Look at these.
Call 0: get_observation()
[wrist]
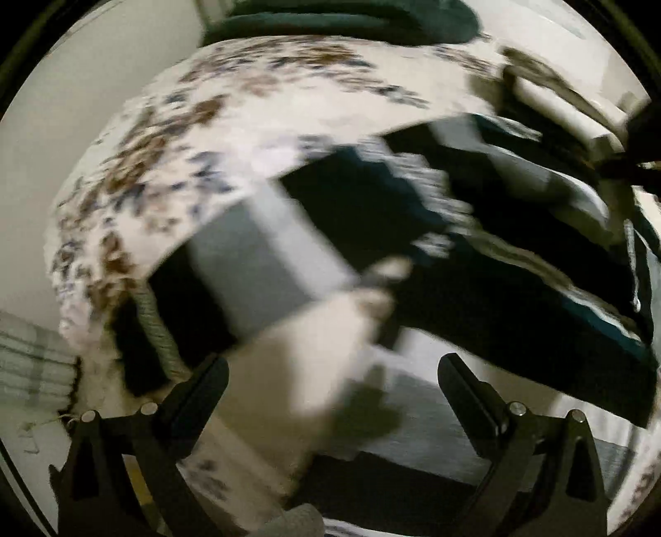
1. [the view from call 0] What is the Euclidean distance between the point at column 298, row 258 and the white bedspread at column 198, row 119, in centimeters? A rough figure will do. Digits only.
31
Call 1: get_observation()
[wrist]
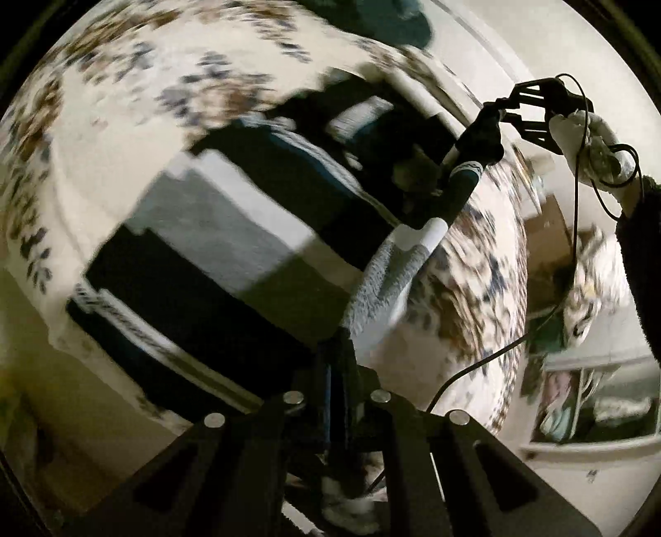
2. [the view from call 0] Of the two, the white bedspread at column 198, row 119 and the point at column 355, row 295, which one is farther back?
white bedspread at column 198, row 119
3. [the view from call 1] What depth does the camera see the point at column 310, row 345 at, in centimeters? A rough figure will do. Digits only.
24
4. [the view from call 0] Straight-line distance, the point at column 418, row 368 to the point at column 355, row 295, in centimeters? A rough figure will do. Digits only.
7
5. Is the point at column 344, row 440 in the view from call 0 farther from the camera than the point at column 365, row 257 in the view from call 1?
No.
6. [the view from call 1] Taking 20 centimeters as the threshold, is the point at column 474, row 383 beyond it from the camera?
Yes.
